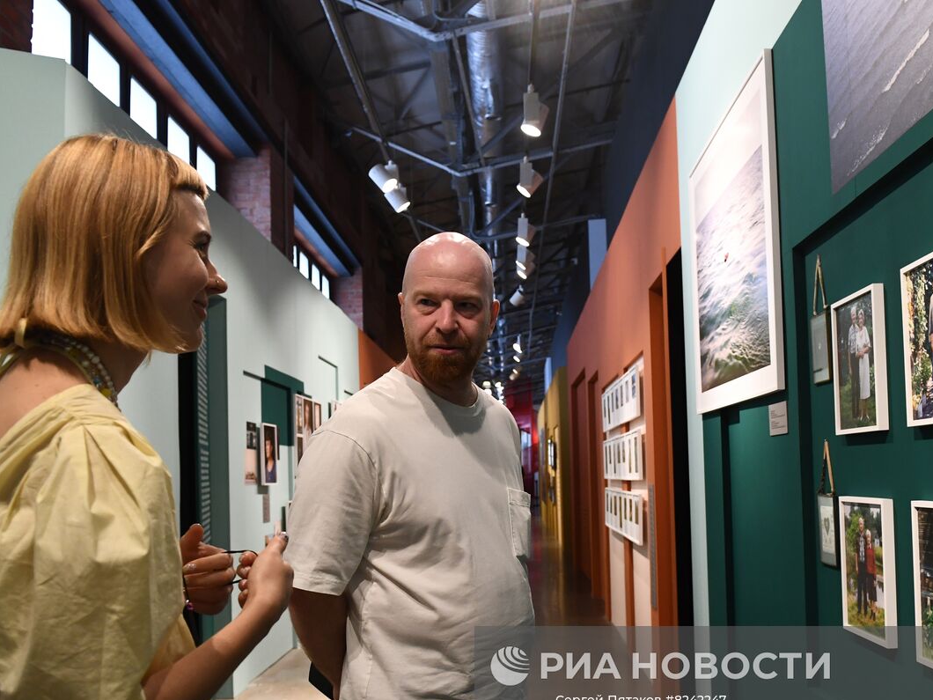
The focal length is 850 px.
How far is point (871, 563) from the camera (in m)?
2.164
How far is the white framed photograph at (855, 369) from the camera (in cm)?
216.4
